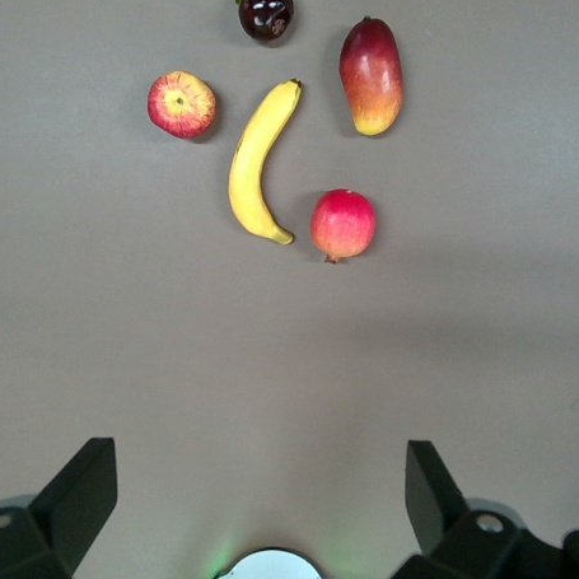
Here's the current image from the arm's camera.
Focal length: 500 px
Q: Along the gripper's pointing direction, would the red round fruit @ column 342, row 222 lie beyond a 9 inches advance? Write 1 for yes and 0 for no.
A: 1
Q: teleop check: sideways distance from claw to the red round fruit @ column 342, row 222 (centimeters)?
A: 6.7 to the right
